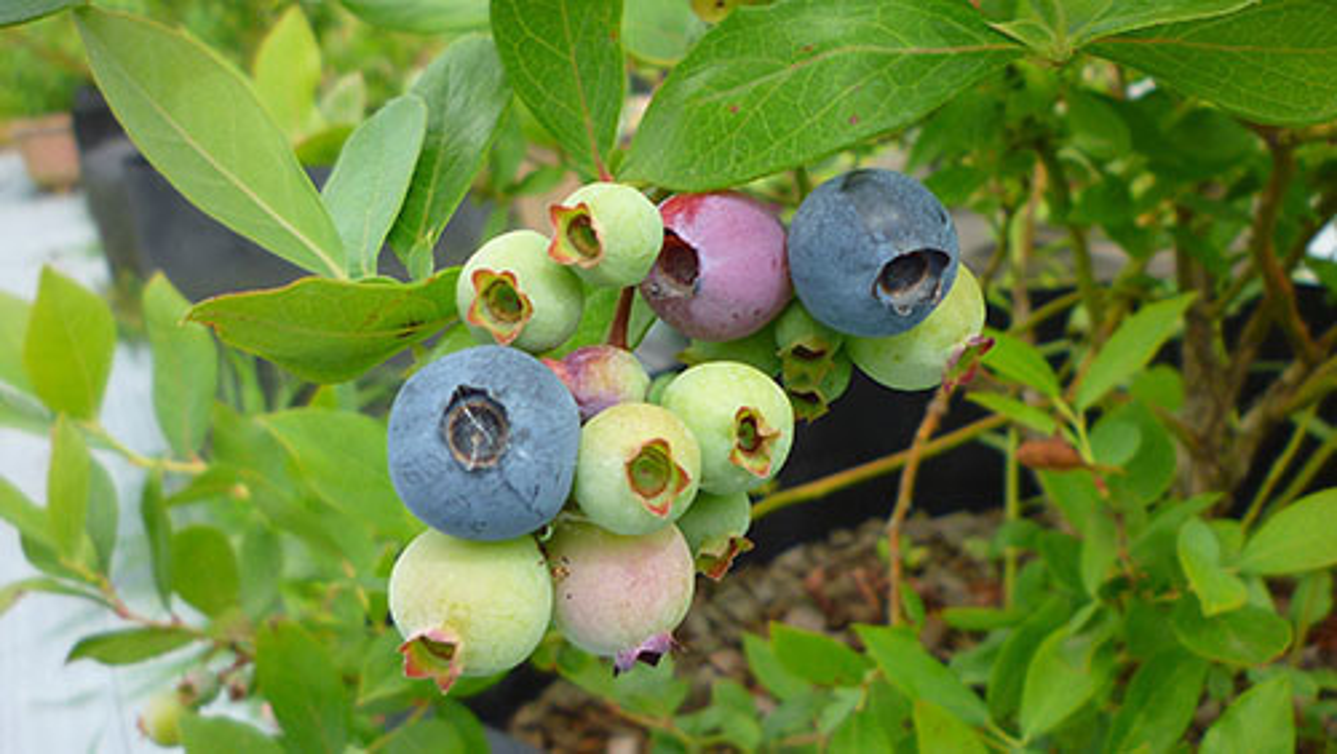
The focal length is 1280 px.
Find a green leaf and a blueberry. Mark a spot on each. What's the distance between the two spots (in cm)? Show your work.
Green leaf: pixel (332, 322), depth: about 11.4 cm
Blueberry: pixel (485, 442), depth: about 10.5 cm
Difference in the image plane: about 1.8 cm
Depth difference = 11.4 - 10.5 = 0.9 cm
Distance = sqrt(difference in the image plane^2 + depth difference^2) = sqrt(1.8^2 + 0.9^2) = 2.0 cm
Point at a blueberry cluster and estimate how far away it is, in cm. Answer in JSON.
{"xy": [635, 445], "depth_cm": 10.4}
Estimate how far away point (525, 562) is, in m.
0.109
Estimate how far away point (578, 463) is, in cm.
10.8
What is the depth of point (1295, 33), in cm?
11.7
